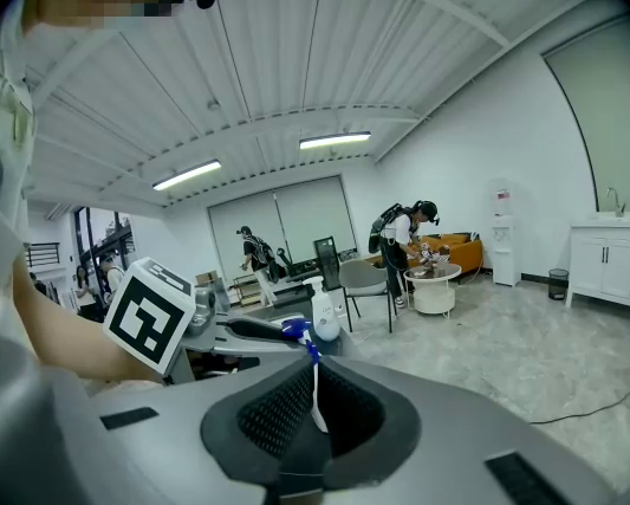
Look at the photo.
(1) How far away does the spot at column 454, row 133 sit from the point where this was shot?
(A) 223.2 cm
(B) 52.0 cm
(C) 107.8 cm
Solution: A
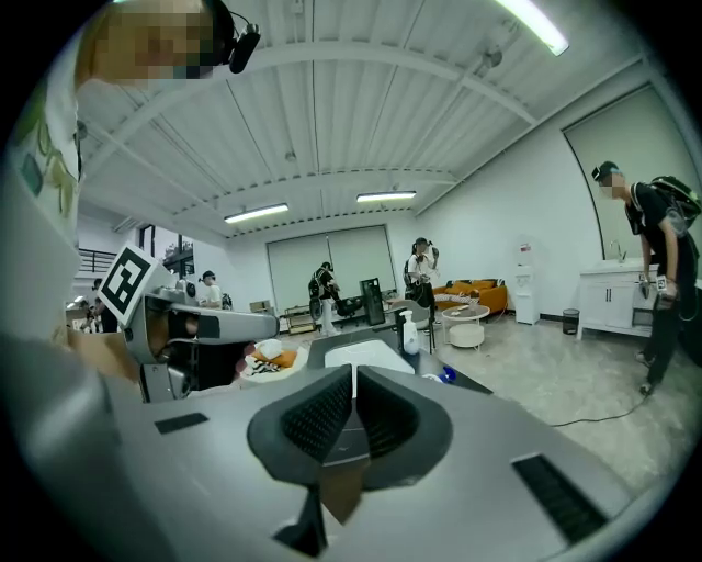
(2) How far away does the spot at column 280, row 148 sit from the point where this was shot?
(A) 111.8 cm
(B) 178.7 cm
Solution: B
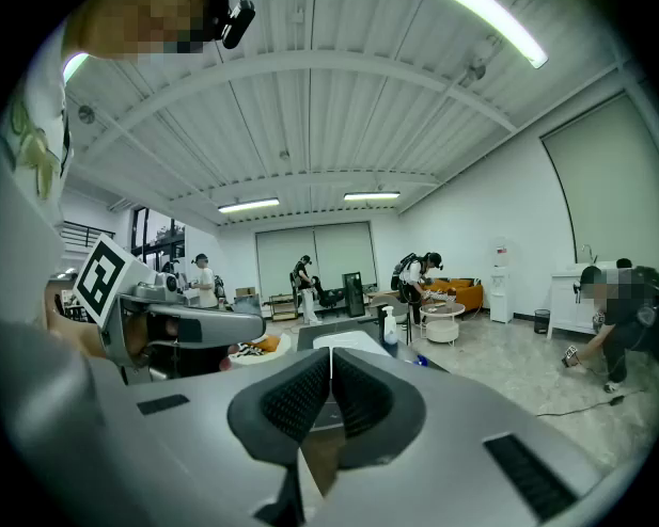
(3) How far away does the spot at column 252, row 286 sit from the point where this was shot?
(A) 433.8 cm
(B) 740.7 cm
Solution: A
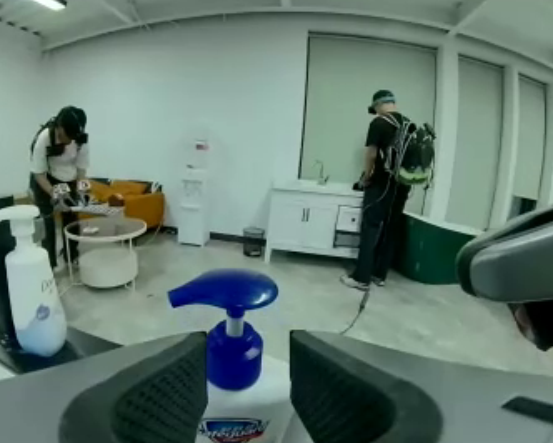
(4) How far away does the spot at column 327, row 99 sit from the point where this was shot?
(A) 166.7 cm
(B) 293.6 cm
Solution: B
